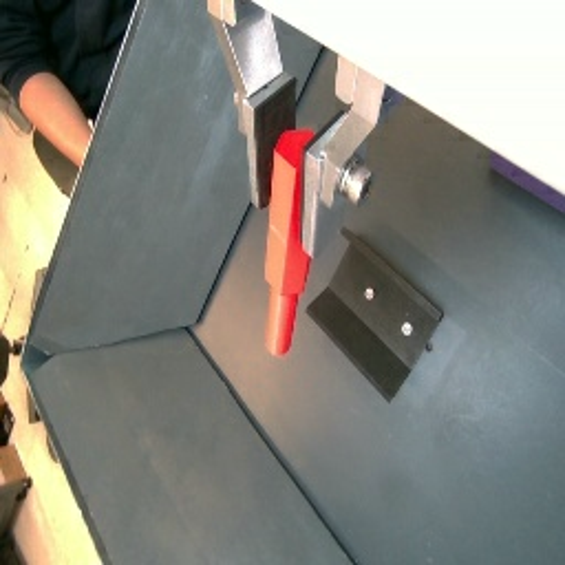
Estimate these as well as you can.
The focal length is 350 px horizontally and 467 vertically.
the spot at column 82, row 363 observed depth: 0.497m
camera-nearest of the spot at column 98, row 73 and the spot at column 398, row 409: the spot at column 398, row 409
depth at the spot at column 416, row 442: 0.371m
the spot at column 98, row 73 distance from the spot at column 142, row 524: 0.749m
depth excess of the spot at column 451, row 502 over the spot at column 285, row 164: 0.217m
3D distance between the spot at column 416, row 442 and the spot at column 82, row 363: 0.453m
